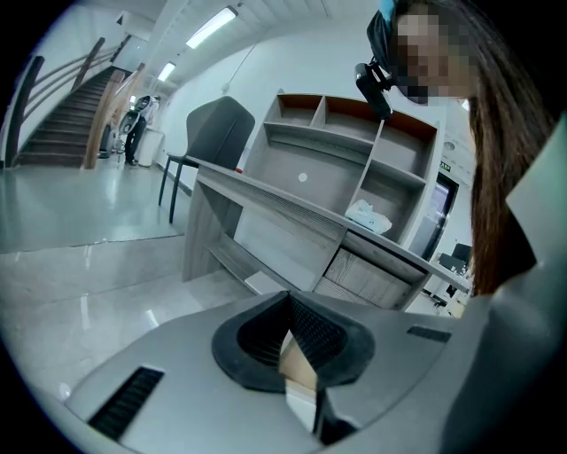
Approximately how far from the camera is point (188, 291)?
64.3 cm

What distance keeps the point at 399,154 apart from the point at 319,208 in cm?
61.6

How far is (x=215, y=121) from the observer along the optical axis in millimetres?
557

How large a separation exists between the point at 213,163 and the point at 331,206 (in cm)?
72.7

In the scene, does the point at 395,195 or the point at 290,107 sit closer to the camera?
the point at 395,195

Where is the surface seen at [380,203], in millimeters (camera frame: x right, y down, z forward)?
(451, -103, 544)

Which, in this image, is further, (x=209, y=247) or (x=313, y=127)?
(x=209, y=247)

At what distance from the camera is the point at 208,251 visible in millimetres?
764

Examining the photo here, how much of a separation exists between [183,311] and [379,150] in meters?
1.274

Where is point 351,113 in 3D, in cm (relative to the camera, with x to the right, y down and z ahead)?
(35.4, -59.5, 53.8)

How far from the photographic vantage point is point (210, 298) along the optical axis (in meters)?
0.677

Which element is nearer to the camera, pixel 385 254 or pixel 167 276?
pixel 385 254

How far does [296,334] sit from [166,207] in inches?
49.63

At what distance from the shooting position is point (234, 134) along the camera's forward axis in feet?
2.271

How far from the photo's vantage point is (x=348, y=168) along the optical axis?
0.602 metres

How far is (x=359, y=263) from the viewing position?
0.270 meters

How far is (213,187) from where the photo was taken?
460 millimetres

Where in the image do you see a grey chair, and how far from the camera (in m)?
(213,134), 0.597 m
